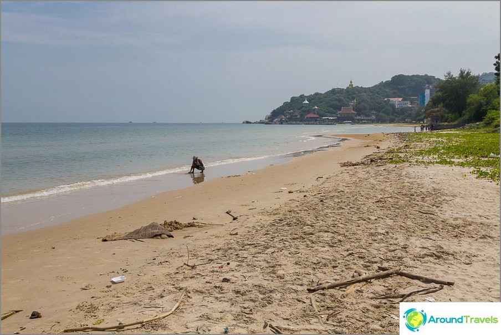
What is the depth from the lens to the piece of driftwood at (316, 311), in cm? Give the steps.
Edge pixels: (310, 296), (321, 324)
Actual size across the line of sight ≈ 34.4 cm
Apparent size = √((321 − 310)² + (324 − 296)²) = 30 px
Focal length ≈ 350 px
Distance = focal length × actual size / apparent size = 350 × 34.4 / 30 = 401.3 cm
